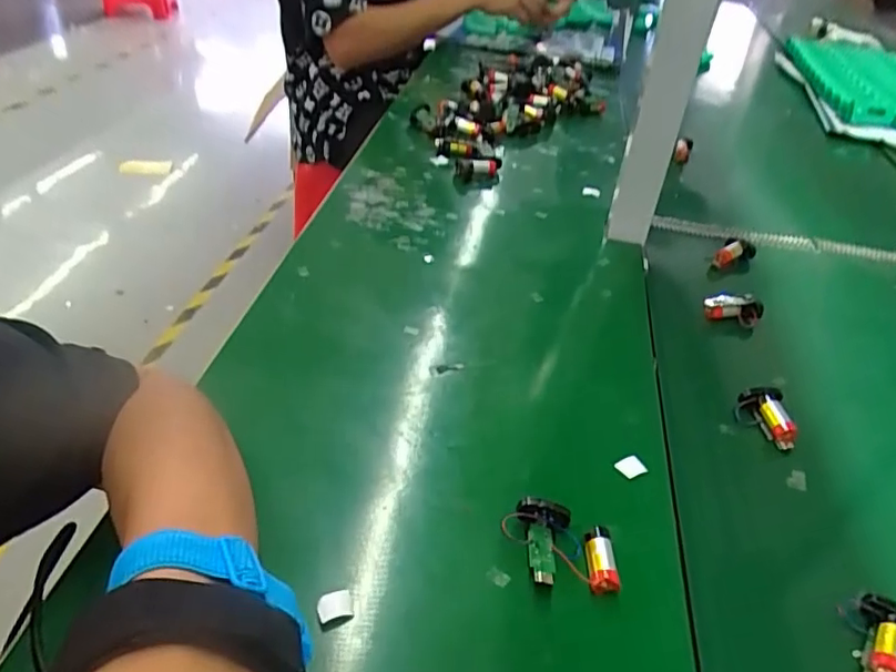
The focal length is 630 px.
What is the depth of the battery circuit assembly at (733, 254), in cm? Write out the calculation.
Endpoints: (711, 263), (755, 247)
Physical size ≈ 5.2 cm
Apparent size = √((755 − 711)² + (263 − 247)²) = 47 px
Distance from the camera = focal length × physical size / apparent size = 630 × 5.2 / 47 = 69.7 cm
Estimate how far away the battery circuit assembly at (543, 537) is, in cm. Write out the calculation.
Endpoints: (502, 533), (609, 534)
Physical size ≈ 6.4 cm
Apparent size = √((609 − 502)² + (534 − 533)²) = 107 px
Distance from the camera = focal length × physical size / apparent size = 630 × 6.4 / 107 = 37.7 cm
